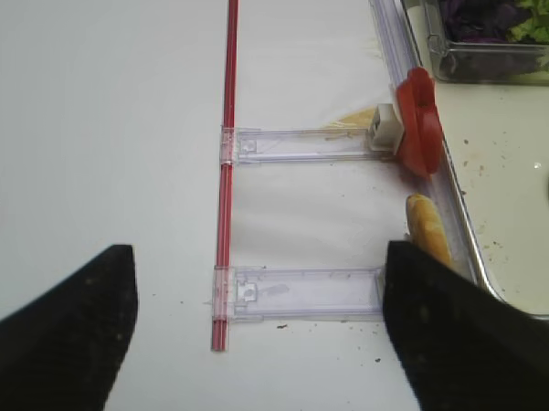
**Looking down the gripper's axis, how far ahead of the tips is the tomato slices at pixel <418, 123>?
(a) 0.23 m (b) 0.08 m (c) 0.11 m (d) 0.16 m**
(a) 0.23 m

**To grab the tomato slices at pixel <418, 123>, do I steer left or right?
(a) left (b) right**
(b) right

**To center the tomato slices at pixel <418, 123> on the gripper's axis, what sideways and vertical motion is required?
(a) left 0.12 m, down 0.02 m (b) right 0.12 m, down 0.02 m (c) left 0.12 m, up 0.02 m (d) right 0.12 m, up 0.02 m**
(b) right 0.12 m, down 0.02 m

